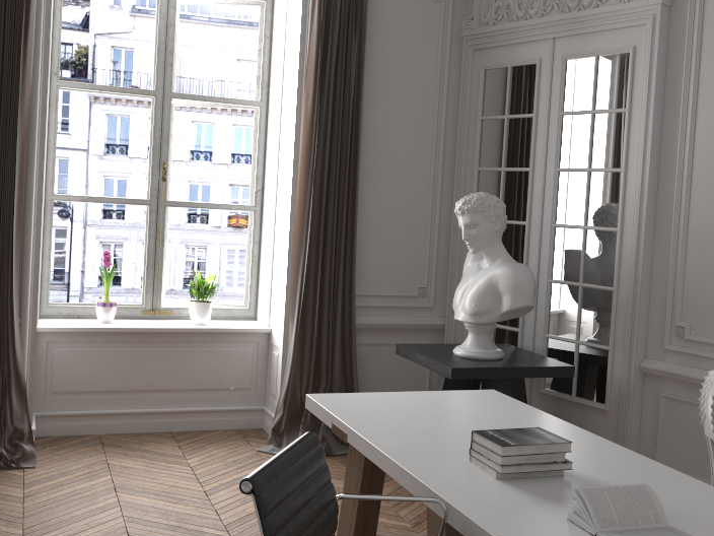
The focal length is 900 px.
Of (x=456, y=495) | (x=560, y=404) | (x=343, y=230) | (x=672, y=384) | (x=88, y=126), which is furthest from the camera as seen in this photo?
(x=88, y=126)

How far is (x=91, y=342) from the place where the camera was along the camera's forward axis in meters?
5.75

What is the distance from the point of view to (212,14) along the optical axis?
29.3ft

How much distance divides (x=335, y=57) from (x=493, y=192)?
1328 mm

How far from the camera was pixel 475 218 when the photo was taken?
4.89m

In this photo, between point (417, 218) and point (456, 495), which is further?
point (417, 218)

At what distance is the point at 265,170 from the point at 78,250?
317 cm

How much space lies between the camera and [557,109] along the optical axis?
17.4 ft

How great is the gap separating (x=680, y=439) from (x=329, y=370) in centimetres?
215

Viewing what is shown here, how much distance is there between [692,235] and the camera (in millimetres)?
4632

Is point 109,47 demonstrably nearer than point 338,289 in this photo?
No

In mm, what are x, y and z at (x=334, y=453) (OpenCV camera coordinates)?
(-139, 1142, 5586)

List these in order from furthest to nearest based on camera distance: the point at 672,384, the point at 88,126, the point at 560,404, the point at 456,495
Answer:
the point at 88,126
the point at 560,404
the point at 672,384
the point at 456,495

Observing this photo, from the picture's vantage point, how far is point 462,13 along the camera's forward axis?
604 centimetres

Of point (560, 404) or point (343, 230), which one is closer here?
point (560, 404)

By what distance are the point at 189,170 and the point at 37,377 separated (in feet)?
12.3

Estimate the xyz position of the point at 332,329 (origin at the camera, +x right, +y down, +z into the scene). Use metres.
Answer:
(-0.16, 0.39, 5.74)

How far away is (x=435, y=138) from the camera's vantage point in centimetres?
603

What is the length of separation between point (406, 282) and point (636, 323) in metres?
1.73

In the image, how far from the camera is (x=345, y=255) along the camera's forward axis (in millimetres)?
5808

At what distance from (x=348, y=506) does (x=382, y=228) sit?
9.01 ft

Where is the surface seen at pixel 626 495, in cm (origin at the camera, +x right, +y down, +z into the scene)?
(72, 61, 238)

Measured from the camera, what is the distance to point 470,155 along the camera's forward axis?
19.5 feet
